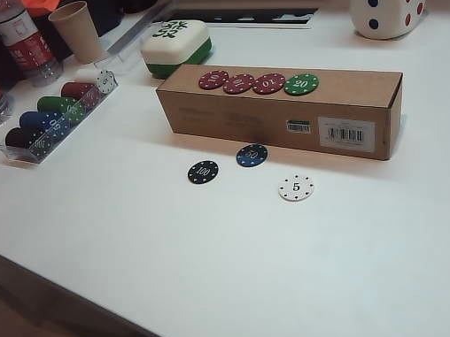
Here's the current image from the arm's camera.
1. will need to grip the white chip at pixel 298,187, how wide is it
Reply in plain English.
About 3.7 cm, judging by the image.
2. Please report the distance between the lens and the white die at pixel 382,15. Reply in plain English.
The depth is 57.0 cm.
3. Estimate the true distance between the white chip at pixel 298,187 and the white die at pixel 382,15. Reply in plain English.
Approximately 31.2 cm.
